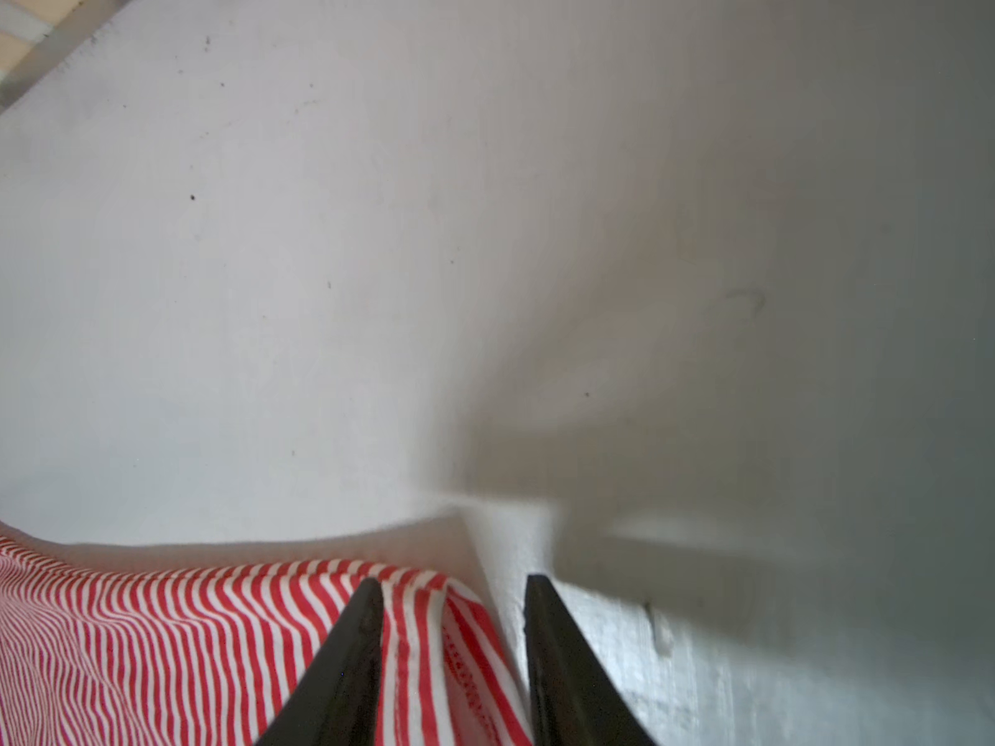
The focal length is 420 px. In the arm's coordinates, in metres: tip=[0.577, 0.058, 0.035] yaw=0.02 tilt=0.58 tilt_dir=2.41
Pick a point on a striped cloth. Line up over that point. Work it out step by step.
Striped cloth: at (79, 656)
Where the gripper would land: (473, 563)
Gap right in the image ~ -0.231 m
Gap up in the image ~ -0.107 m
Image right, in the arm's axes = (cos(yaw), sin(yaw)) = (cos(0.02), sin(0.02)) = (1.000, 0.020)
Image up, in the arm's axes = (-sin(yaw), cos(yaw)) = (-0.020, 1.000)
Move = gap right * image right + gap up * image up = -0.231 * (1.000, 0.020) + (-0.107) * (-0.020, 1.000) = (-0.229, -0.112) m
Target = tip + move = (0.577, 0.058) + (-0.229, -0.112) = (0.348, -0.054) m
Distance to move = sqrt((-0.229)**2 + (-0.112)**2) = 0.255 m
Lined up to begin with (within 0.02 m)? 0.255 >= 0.02, so no
